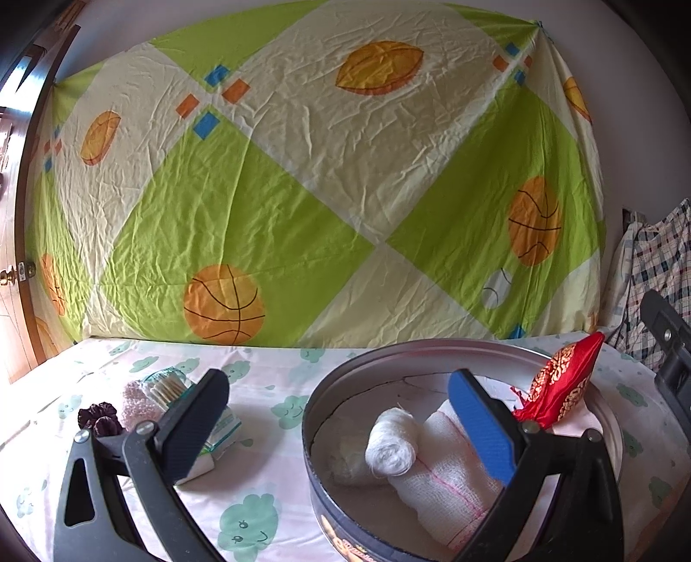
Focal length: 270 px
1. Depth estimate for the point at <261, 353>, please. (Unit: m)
around 0.417 metres
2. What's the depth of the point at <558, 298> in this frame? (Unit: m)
around 0.391 metres
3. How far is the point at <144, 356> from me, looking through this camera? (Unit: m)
around 0.392 metres
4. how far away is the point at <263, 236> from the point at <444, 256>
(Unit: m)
around 0.280 metres
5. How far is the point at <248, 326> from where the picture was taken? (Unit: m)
around 0.418 metres
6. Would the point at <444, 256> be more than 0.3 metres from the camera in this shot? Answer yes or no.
yes
